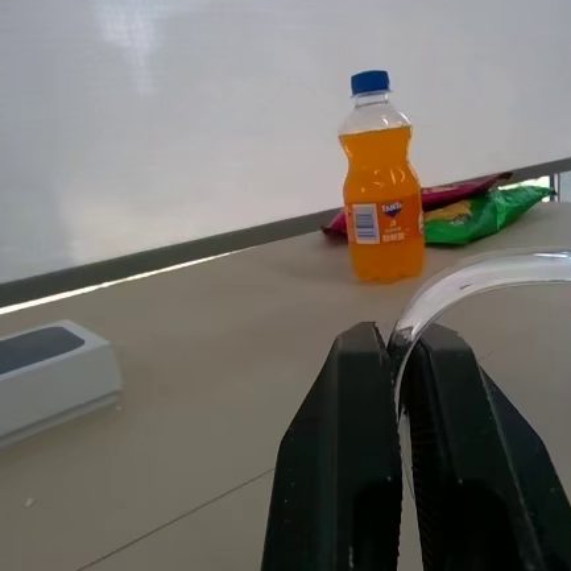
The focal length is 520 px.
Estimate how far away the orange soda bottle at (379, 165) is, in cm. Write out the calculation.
Actual size ≈ 16.6 cm
Endpoints: (373, 72), (388, 282)
Size in the image = sqrt((388 - 373)^2 + (282 - 72)^2) = 211 px
Depth = focal length * actual size / size in the image = 520 * 16.6 / 211 = 40.9 cm
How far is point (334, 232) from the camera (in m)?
0.604
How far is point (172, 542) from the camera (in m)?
0.180
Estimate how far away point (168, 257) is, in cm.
70.0
